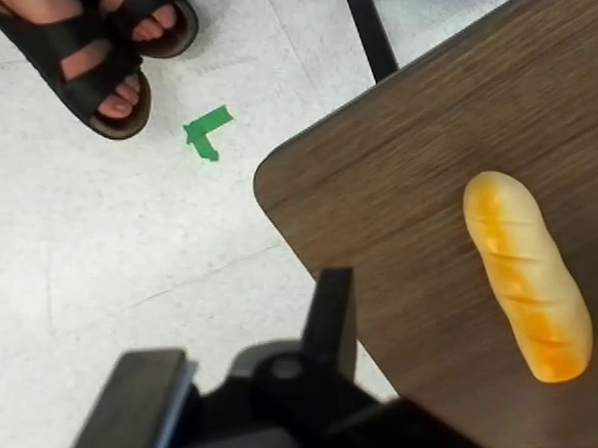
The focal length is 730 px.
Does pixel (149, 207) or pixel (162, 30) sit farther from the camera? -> pixel (149, 207)
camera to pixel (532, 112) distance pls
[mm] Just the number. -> 286
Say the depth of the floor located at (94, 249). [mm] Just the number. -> 1210
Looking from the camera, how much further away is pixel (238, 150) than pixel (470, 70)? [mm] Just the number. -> 786
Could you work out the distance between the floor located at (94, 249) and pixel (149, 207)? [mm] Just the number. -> 124
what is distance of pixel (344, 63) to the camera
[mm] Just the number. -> 980
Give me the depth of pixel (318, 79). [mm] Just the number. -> 999
